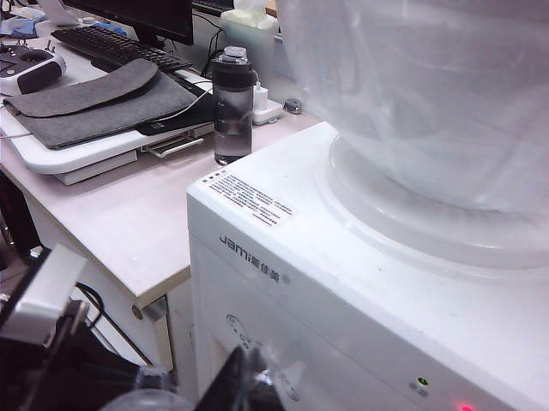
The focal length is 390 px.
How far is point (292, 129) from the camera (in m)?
0.878
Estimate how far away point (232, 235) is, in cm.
27.9
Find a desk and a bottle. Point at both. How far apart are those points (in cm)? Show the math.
Desk: at (112, 215), depth ≈ 58.8 cm
Bottle: at (232, 106), depth ≈ 66.3 cm
Gap in the image plane ≈ 25.1 cm
Depth gap = 66.3 - 58.8 = 7.5 cm
Total distance = √(gap in the image plane² + depth gap²) = √(25.1² + 7.5²) = 26.2 cm
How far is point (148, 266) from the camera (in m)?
0.511
